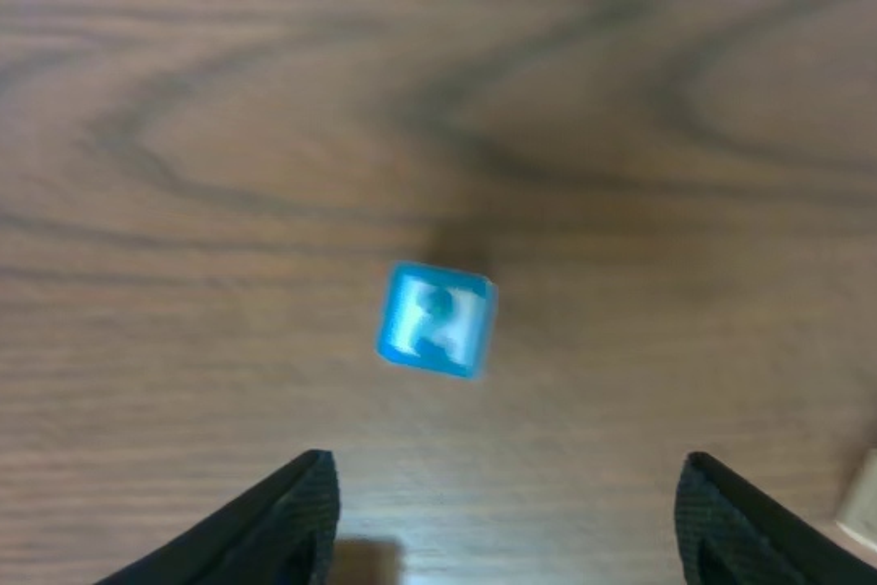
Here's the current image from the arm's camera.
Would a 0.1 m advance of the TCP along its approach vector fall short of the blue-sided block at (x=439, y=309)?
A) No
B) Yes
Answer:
A) No
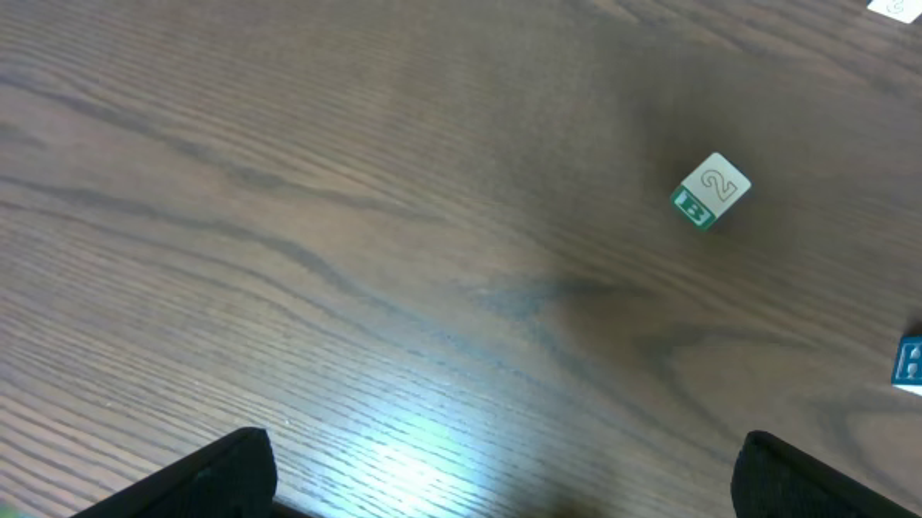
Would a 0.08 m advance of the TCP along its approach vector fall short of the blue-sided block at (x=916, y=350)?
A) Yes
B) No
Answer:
A) Yes
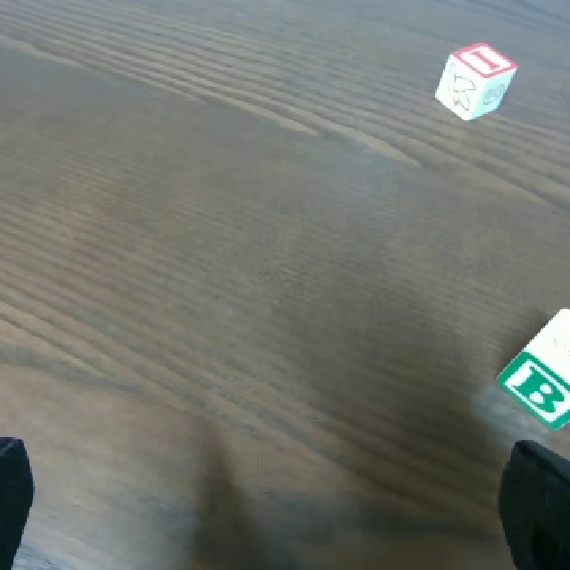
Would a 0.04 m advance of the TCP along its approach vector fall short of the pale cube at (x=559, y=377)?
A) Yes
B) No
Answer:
A) Yes
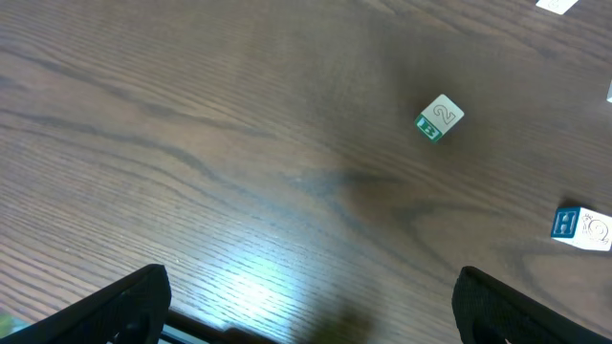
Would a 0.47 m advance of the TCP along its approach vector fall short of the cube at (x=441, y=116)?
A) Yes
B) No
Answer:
B) No
